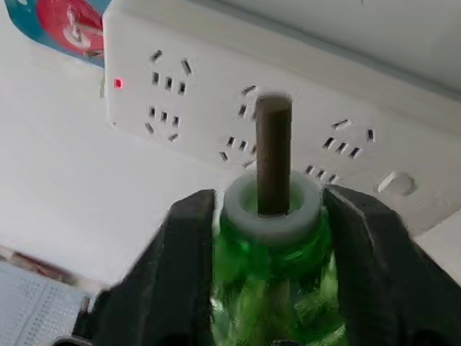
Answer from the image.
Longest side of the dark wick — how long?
My estimate is 2.5 cm.
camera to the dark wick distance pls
8.5 cm, roughly.
